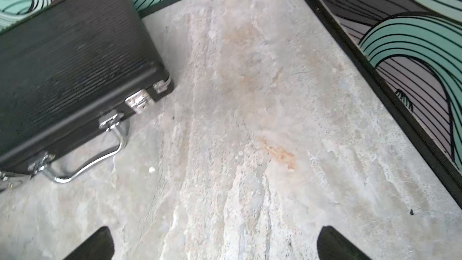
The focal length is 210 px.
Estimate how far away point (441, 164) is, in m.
0.250
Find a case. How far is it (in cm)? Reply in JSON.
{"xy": [42, 84], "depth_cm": 27.3}
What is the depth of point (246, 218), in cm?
25.2
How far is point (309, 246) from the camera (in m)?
0.236
